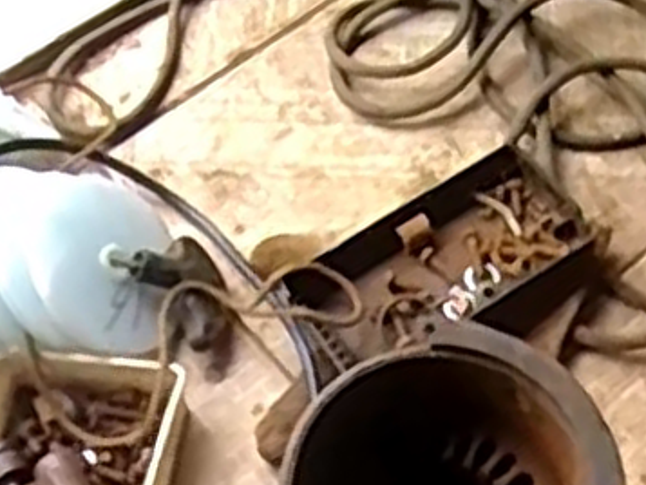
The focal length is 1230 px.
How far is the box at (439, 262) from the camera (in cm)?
75.4
